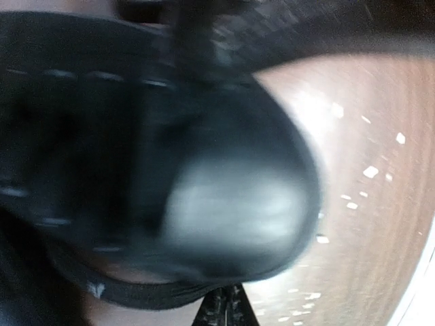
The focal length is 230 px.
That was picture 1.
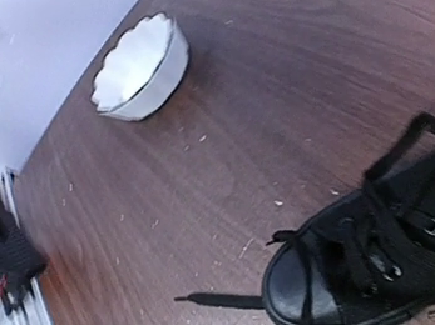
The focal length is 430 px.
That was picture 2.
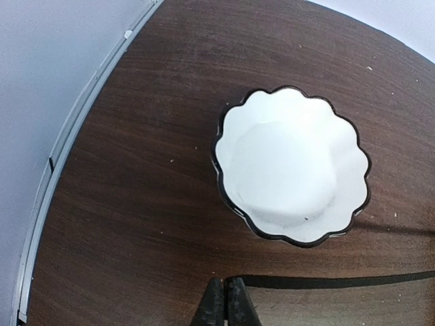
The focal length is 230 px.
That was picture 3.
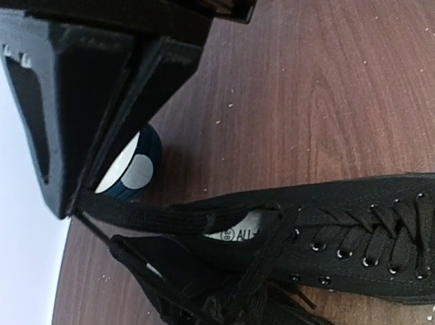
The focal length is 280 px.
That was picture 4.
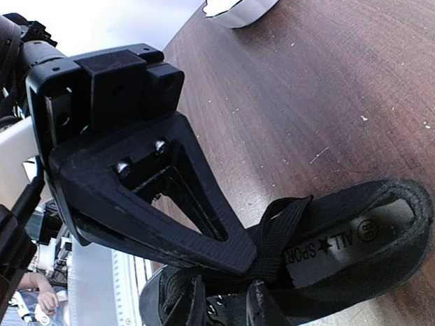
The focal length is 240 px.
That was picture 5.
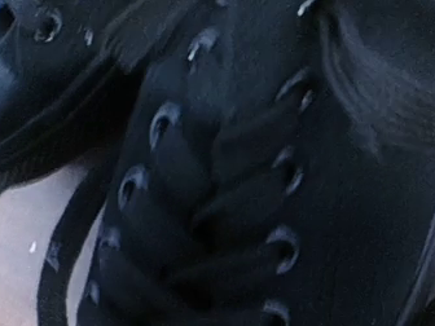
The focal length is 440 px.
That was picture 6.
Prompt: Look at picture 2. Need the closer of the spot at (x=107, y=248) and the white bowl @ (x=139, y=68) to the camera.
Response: the spot at (x=107, y=248)

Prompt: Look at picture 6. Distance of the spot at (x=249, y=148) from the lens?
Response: 3.6 in

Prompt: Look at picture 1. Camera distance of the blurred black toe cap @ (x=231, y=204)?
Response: 2.4 in

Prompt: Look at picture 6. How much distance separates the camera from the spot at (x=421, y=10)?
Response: 3.9 in

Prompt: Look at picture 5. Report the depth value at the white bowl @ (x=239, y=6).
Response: 9.9 in

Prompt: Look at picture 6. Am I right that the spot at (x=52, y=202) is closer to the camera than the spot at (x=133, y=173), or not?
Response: no

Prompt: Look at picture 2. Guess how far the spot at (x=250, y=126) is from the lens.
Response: 15.1 in

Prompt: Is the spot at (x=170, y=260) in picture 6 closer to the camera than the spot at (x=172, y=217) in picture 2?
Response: yes

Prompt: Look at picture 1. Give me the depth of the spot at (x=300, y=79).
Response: 4.0 in

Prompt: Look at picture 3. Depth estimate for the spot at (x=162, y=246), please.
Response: 7.2 in

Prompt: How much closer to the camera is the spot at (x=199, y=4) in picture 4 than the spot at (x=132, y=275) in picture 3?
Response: 3.6 in

